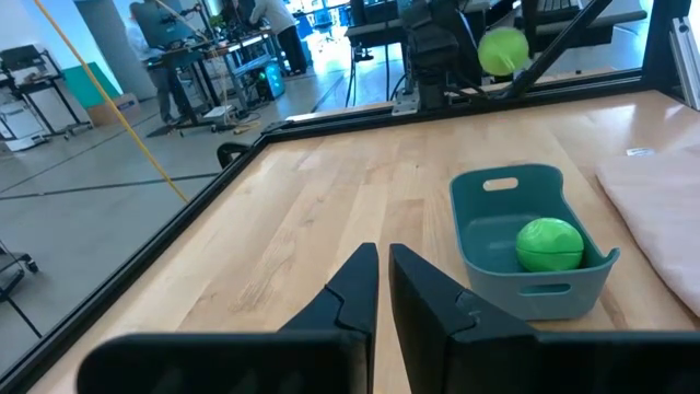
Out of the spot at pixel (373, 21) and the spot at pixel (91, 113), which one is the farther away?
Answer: the spot at pixel (91, 113)
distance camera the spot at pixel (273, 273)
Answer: 15.7 inches
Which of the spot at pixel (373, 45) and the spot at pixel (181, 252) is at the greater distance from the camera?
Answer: the spot at pixel (373, 45)
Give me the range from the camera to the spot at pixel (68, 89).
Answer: 189.5 inches
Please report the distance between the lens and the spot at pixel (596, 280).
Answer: 9.3 inches
